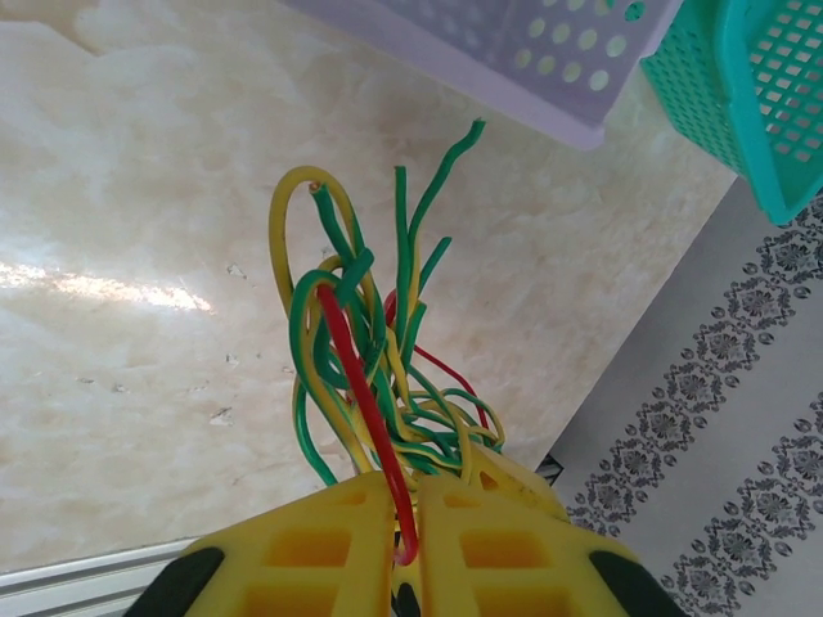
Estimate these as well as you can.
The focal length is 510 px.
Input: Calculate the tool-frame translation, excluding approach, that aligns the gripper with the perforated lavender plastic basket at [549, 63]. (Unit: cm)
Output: The gripper should go 6.8 centimeters to the right and 7.4 centimeters up.
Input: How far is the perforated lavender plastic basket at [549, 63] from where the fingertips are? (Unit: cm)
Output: Looks like 22.4 centimeters.
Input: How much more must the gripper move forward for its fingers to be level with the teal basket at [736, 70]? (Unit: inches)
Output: 6.7 inches forward.
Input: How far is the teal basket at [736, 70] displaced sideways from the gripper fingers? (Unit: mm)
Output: Just about 141 millimeters to the right.
